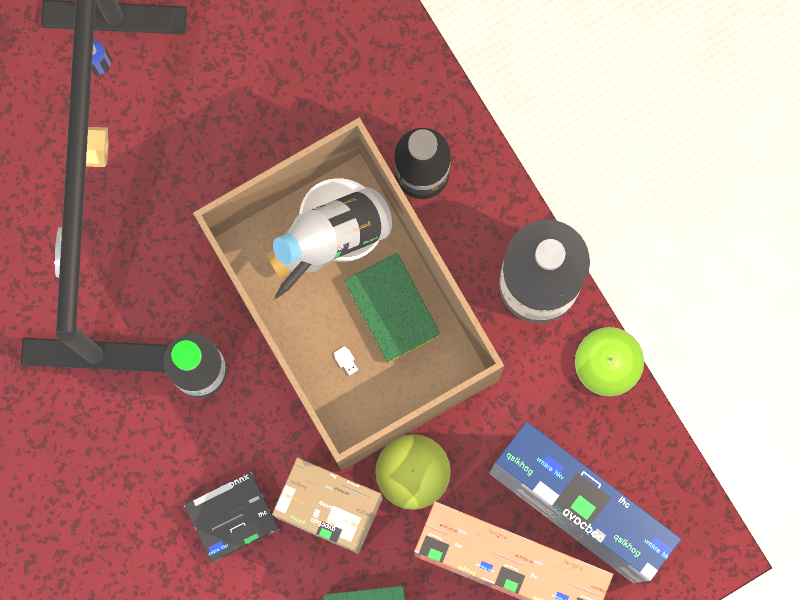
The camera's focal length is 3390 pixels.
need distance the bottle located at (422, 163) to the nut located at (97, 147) 0.34 meters
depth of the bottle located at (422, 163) 3.56 meters
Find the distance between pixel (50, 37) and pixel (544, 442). 0.76 meters
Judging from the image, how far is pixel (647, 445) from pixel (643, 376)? 0.08 meters
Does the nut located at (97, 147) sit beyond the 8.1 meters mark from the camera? nope
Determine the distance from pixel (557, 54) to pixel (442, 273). 1.02 meters
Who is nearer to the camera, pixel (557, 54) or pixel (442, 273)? pixel (442, 273)
